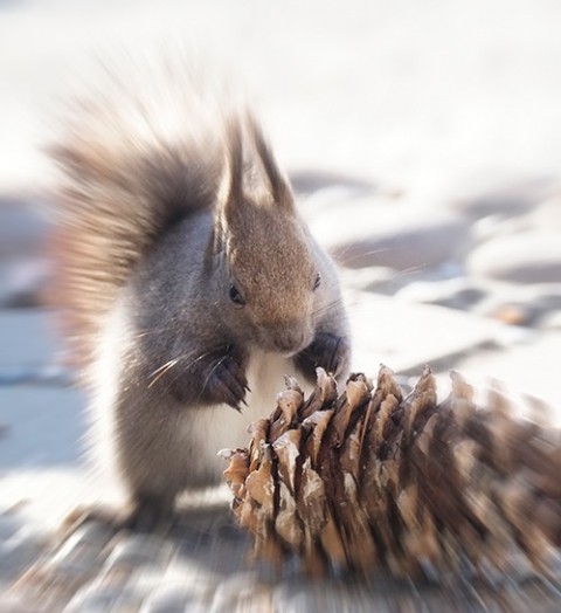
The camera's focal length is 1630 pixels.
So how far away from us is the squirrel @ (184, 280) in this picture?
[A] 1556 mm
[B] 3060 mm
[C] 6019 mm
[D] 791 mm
D
